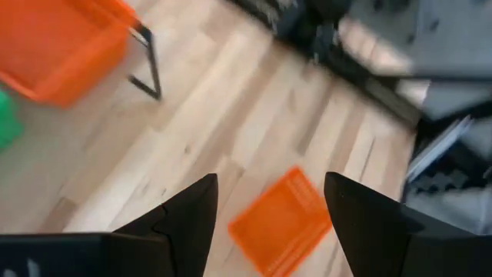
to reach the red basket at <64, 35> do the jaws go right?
nope
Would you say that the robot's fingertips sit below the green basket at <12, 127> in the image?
Yep.
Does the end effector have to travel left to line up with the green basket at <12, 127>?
yep
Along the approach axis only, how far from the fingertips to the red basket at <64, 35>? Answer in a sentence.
The remaining forward travel before the fingers are even with the red basket at <64, 35> is 0.184 metres.
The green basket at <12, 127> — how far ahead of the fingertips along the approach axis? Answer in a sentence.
The fingertips would come level with the green basket at <12, 127> after a forward move of 0.242 metres.
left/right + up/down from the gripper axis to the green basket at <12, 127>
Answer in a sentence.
To line the gripper up with the green basket at <12, 127> in its own frame, it should move 0.350 metres to the left and 0.047 metres down.
